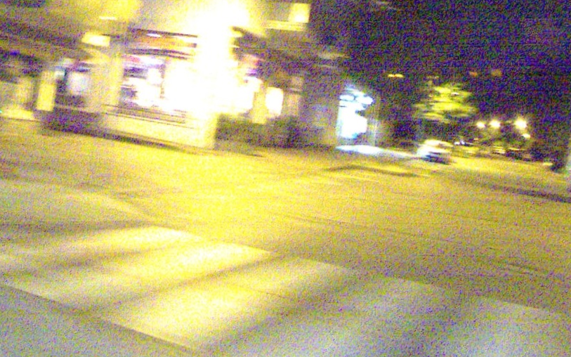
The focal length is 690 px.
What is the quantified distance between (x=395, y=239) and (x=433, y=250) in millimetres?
769

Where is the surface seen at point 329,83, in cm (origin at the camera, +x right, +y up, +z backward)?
(234, 514, -3963)

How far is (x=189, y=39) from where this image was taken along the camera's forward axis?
2583 cm

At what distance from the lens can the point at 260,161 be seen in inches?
934

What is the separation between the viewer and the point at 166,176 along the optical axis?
15.7m

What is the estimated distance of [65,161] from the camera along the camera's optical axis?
15207 mm

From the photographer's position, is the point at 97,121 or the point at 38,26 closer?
the point at 38,26

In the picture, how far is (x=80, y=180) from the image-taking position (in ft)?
41.2

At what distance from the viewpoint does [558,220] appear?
759 inches

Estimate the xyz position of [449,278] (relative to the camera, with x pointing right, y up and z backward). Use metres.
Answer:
(1.85, -1.10, -8.77)

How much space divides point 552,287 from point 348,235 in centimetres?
297

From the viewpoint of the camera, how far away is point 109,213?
9.40 meters

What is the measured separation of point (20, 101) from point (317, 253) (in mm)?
12665

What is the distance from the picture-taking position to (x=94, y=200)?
10.6 m

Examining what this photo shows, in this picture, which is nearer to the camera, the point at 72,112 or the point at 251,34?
the point at 72,112

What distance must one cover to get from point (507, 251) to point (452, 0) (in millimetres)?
20287

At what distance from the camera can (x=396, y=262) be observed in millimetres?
9385

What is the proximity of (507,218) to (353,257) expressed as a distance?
31.6ft

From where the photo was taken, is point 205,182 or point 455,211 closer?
point 205,182

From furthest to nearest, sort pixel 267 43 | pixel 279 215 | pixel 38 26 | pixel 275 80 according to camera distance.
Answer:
pixel 275 80 > pixel 267 43 > pixel 38 26 > pixel 279 215

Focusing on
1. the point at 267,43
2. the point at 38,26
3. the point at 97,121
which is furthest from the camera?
the point at 267,43

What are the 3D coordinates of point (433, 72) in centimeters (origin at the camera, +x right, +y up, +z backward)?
(607, 430, -3039)

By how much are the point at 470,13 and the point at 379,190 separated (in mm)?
12746
